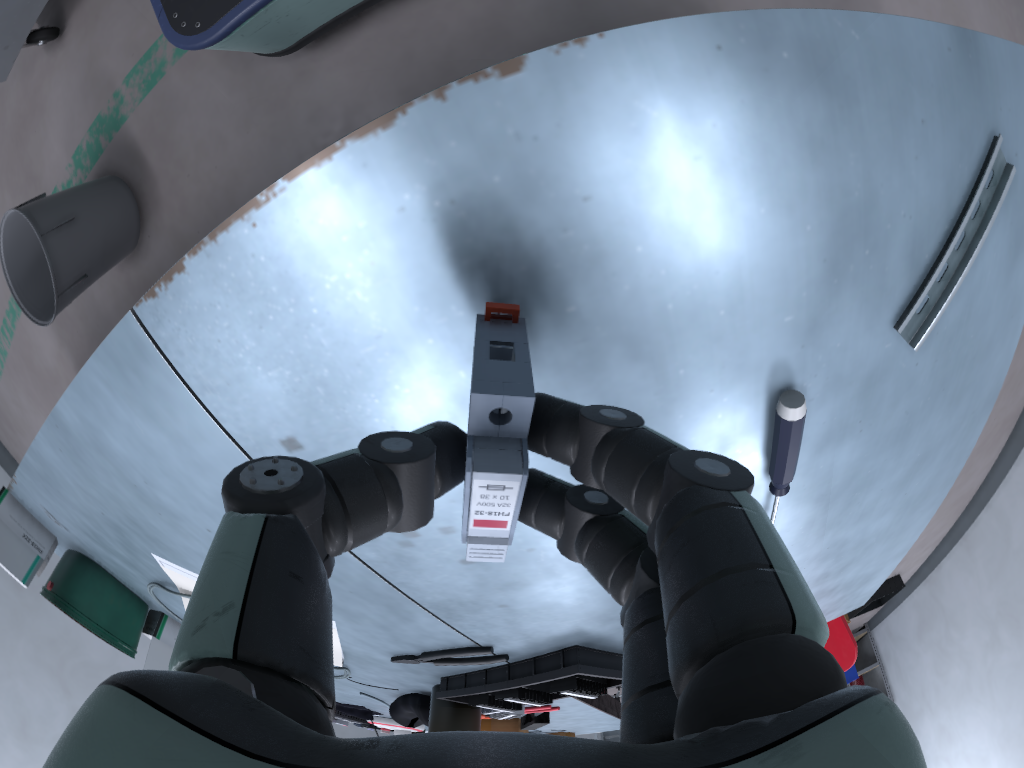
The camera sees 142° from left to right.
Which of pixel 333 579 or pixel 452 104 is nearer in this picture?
pixel 452 104

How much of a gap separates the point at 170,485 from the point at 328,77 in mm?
595

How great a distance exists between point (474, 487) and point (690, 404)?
13.8 cm

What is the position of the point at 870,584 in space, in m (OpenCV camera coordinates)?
(0.586, 0.328, 0.439)

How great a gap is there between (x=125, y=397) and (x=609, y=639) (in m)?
0.552

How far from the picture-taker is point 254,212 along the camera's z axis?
14.2cm

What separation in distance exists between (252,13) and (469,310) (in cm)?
41.9

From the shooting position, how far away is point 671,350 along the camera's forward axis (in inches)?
7.25

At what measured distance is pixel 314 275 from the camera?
0.531ft

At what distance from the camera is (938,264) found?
0.136 m

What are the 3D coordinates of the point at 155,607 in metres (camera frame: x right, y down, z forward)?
(-0.796, 0.499, 0.583)

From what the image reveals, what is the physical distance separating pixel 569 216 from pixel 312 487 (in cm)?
12.7

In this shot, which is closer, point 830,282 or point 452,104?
point 452,104

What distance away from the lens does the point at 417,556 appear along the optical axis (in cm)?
30.0

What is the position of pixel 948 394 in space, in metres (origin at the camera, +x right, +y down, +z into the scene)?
(0.351, 0.008, 0.200)

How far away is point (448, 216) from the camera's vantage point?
148 mm

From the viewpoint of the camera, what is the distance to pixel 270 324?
17.6 centimetres

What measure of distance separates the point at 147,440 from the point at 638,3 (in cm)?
77.8

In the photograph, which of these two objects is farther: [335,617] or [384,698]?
[384,698]

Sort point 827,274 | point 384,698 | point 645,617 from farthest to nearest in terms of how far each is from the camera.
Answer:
point 384,698, point 827,274, point 645,617

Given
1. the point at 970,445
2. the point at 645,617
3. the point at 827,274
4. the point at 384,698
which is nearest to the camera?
the point at 645,617

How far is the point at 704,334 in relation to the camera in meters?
0.178

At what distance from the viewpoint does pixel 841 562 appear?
356 mm
